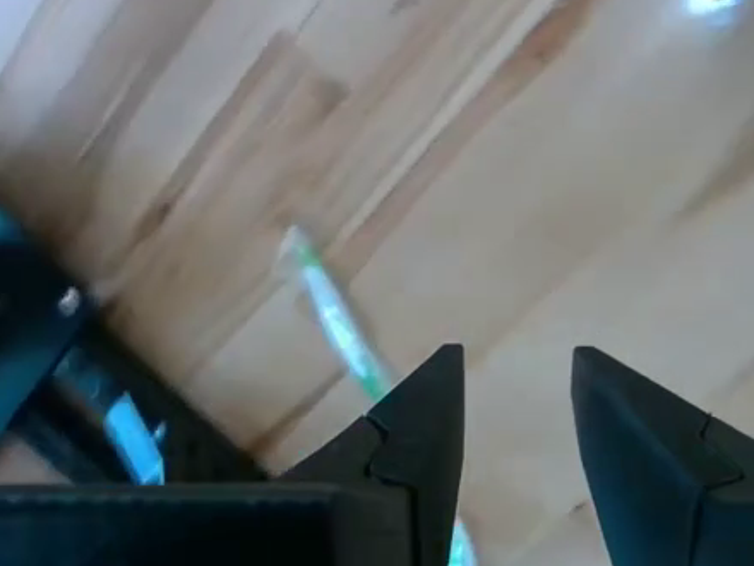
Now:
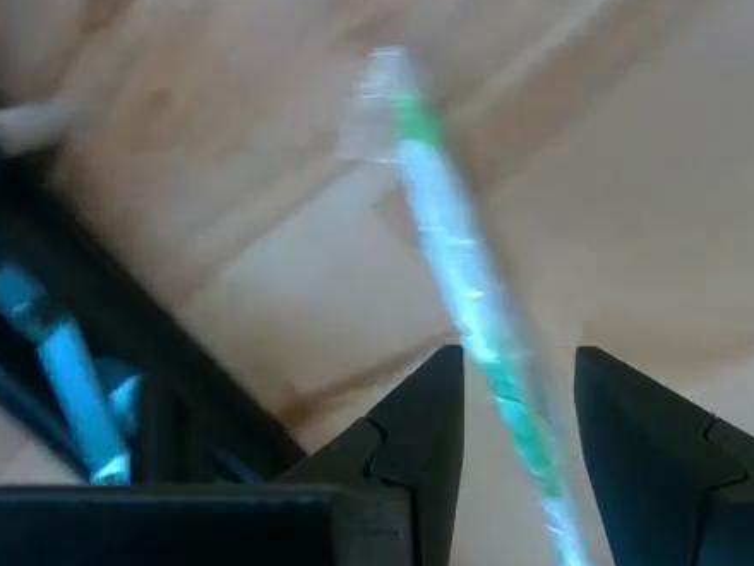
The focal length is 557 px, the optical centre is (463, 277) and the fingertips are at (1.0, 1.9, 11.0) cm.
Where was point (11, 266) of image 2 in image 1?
[93, 368]
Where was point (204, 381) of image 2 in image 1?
[204, 429]
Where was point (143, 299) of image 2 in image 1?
[167, 382]
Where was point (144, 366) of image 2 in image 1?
[171, 420]
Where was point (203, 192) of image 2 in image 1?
[198, 315]
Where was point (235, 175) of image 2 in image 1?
[216, 302]
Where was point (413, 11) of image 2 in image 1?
[302, 206]
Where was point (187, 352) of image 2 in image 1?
[192, 414]
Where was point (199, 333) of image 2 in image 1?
[197, 402]
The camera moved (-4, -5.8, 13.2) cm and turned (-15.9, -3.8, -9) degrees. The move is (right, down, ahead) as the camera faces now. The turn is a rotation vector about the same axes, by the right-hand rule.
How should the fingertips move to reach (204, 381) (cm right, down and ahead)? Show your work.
In image 1: (204, 429)
Lens distortion: small
Without the rotation = (204, 429) rotated by (15.9, 3.8, 9) degrees = (246, 233)
Parallax in y = 233 - 381 = -148 px
Pixels from centre = 233 - 277 = -44 px
Depth = (focal length × move down - pixels from centre × move ahead) / parallax = (557 × (-5.8) - (-44) × 13.2) / (-148) = (-3230.6 - (-580.8)) / (-148) = -2649.8 / (-148) = 17.9 cm
Right of the camera = (x - centre x) × depth / focal length = (204 - 463) × 17.9 / 557 = -8.3 cm
Down from the camera = (y - centre y) × depth / focal length = (381 - 277) × 17.9 / 557 = 3.3 cm
From the fingertips = (right, down, depth) - fingertips = (-8.3, 3.3, 17.9) - (1.0, 1.9, 11.0) = (-9.3, 1.4, 6.9) cm
Between the fingers? no
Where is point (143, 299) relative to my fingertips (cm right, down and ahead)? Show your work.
In image 1: (167, 382)
Lens distortion: small
Without the rotation = (167, 382) rotated by (15.9, 3.8, 9) degrees = (213, 183)
Parallax in y = 183 - 299 = -116 px
Pixels from centre = 183 - 277 = -94 px
Depth = (focal length × move down - pixels from centre × move ahead) / parallax = (557 × (-5.8) - (-94) × 13.2) / (-116) = (-3230.6 - (-1240.8)) / (-116) = -1989.8 / (-116) = 17.2 cm
Right of the camera = (x - centre x) × depth / focal length = (143 - 463) × 17.2 / 557 = -9.9 cm
Down from the camera = (y - centre y) × depth / focal length = (299 - 277) × 17.2 / 557 = 0.7 cm
From the fingertips = (right, down, depth) - fingertips = (-9.9, 0.7, 17.2) - (1.0, 1.9, 11.0) = (-10.9, -1.2, 6.2) cm
Between the fingers? no
